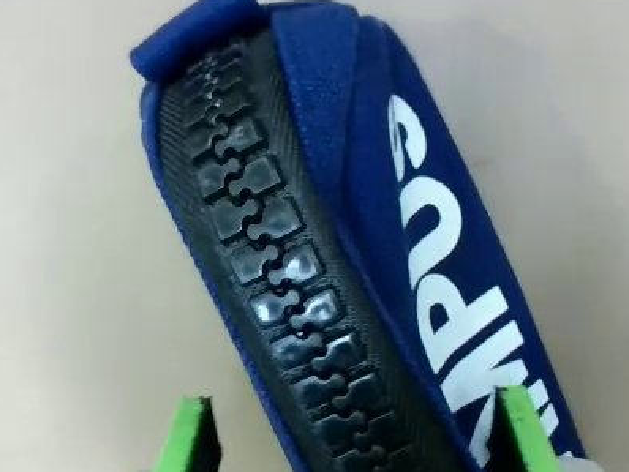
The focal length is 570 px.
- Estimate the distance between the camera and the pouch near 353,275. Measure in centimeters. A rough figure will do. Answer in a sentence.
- The distance between the lens and the pouch near 353,275 is 11 cm.
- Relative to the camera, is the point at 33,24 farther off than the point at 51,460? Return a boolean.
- False
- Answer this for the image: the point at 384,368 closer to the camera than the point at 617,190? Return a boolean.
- True
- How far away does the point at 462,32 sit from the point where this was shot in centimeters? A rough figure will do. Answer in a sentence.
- The distance from the camera to the point at 462,32 is 17 cm.
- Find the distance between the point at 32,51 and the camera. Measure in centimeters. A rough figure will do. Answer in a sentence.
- From the viewpoint of this photo, the point at 32,51 is 19 cm away.
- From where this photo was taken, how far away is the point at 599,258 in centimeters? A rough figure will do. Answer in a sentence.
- The range from the camera to the point at 599,258 is 17 cm.
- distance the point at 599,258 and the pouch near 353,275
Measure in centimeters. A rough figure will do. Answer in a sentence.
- The distance from the point at 599,258 to the pouch near 353,275 is 10 cm.
